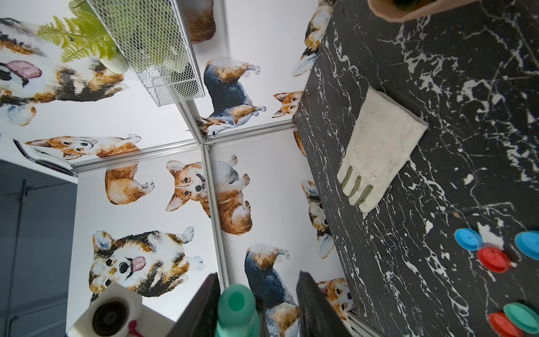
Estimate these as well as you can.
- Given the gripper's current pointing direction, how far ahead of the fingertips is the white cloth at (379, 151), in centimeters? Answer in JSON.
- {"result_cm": 29.3}
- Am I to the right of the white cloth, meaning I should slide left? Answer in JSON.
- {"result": false}
